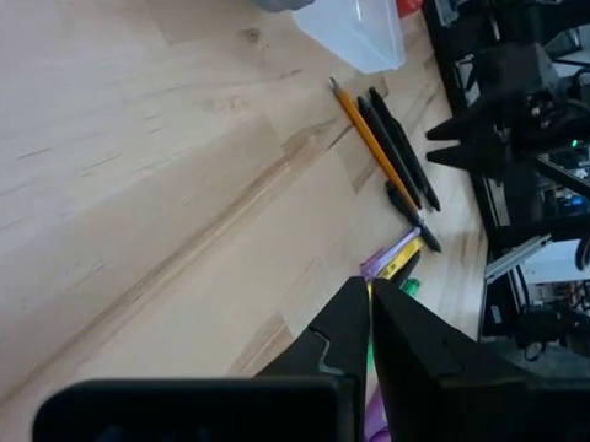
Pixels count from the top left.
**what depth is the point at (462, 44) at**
24.2 inches

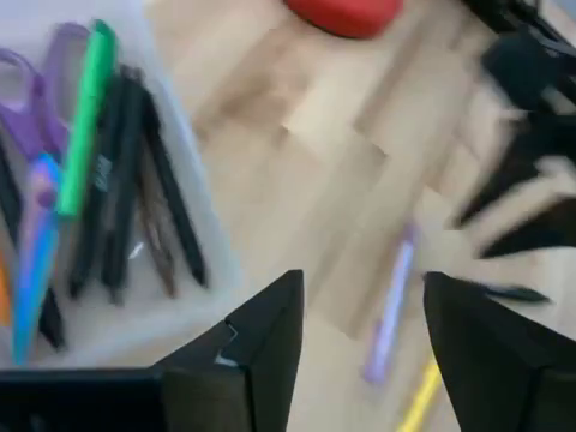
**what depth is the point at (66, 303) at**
8.6 inches

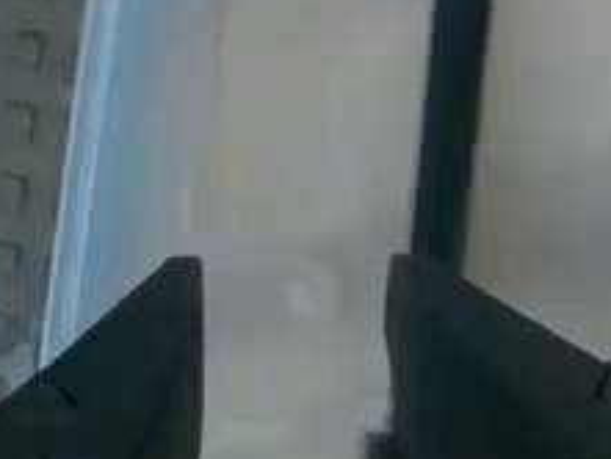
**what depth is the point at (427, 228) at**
7.0 inches

